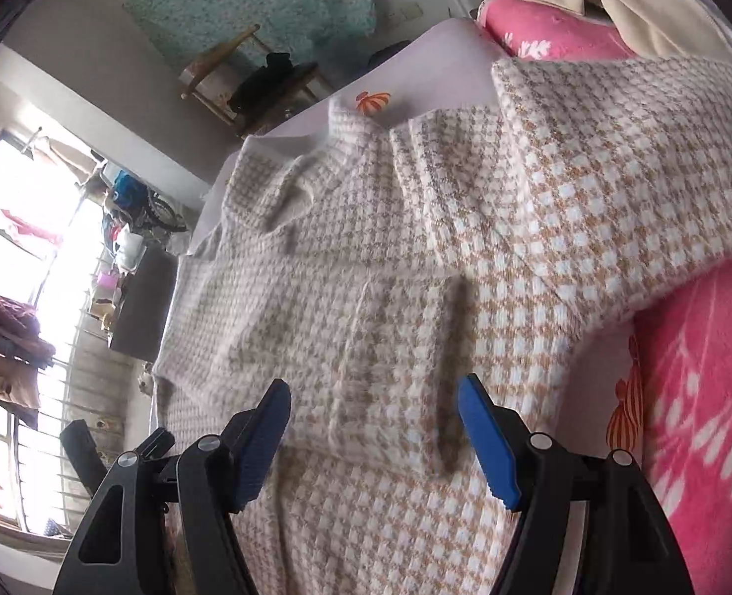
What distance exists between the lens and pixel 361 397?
17.6 centimetres

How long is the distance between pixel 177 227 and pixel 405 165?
6.637 feet

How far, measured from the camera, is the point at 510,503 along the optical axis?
0.190 ft

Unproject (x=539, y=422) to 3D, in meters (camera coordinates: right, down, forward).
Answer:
(0.081, 0.058, 0.118)

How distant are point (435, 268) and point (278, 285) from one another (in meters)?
0.14

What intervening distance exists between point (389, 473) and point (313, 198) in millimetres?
260

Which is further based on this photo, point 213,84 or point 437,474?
point 213,84

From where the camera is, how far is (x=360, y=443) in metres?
0.17

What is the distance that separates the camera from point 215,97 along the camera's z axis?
1132 millimetres

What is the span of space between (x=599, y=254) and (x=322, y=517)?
0.23 m

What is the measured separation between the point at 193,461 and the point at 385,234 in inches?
7.80

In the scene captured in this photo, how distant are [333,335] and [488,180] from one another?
0.15 meters

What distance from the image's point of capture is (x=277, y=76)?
938 millimetres

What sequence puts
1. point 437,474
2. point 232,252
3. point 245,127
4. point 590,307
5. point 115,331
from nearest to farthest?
1. point 590,307
2. point 437,474
3. point 232,252
4. point 245,127
5. point 115,331

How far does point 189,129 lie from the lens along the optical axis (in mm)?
1250

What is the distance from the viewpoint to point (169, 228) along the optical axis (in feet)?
5.61

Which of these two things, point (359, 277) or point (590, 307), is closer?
point (590, 307)

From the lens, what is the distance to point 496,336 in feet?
0.49

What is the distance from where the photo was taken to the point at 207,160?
53.79 inches

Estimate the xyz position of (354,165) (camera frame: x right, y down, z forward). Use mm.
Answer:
(-12, -129, 281)

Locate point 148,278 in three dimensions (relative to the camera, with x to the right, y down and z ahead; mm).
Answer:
(-1052, -98, 1206)

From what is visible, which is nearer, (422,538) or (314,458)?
(422,538)

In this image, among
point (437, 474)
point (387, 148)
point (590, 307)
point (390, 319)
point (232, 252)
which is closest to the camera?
point (590, 307)
